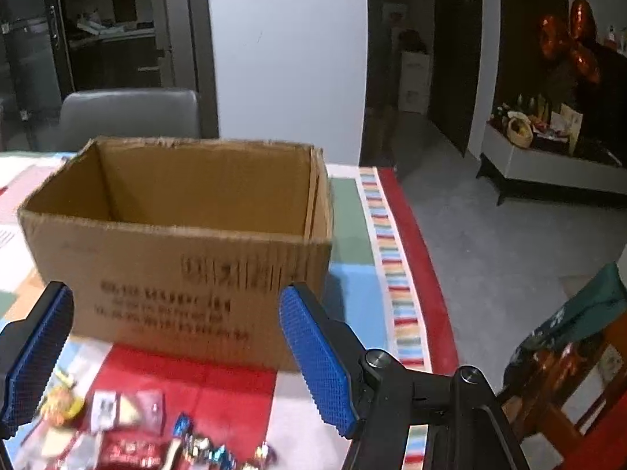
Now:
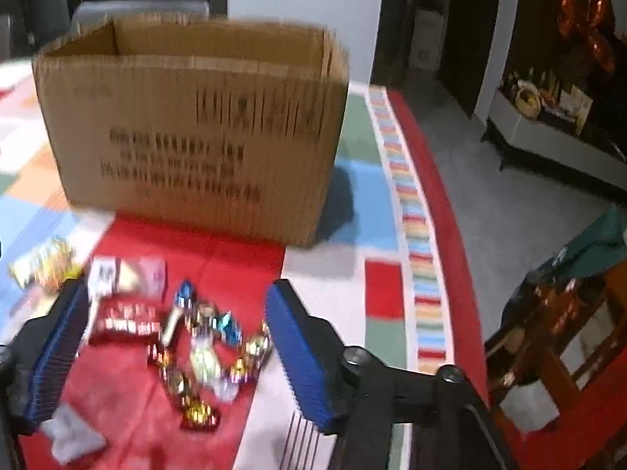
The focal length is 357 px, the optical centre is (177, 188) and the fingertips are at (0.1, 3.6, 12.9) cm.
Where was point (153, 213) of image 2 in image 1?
[148, 345]
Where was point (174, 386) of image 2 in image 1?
out of view
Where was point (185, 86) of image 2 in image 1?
[170, 252]
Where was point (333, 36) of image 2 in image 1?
[320, 156]
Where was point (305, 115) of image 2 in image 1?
[289, 276]
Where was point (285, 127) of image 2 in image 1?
[269, 285]
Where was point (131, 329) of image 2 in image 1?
[133, 463]
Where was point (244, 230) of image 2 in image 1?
[236, 359]
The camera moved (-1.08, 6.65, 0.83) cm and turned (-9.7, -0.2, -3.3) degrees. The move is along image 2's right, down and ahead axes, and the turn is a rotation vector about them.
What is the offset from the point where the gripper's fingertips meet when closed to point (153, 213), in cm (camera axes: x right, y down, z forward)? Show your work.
In image 1: (148, 345)
Lens distortion: too large to triangulate
Estimated depth ≈ 31.0 cm
Right of the camera = (x - centre x) * depth / focal length = (153 - 177) * 31.0 / 357 = -2.1 cm
Down from the camera = (y - centre y) * depth / focal length = (213 - 188) * 31.0 / 357 = 2.2 cm
Offset = (right, down, depth) - fingertips = (-2.1, 2.2, 31.0) - (0.1, 3.6, 12.9) = (-2.2, -1.4, 18.1) cm
Between the fingers? no
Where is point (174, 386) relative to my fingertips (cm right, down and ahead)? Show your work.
In image 1: out of view, so can't triangulate
Estimated depth ≈ 18.8 cm
Right of the camera ≈ -0.2 cm
Down from the camera ≈ 11.7 cm
Offset = (right, down, depth) - fingertips = (-0.2, 11.7, 18.8) - (0.1, 3.6, 12.9) = (-0.3, 8.1, 5.9) cm
Between the fingers? no
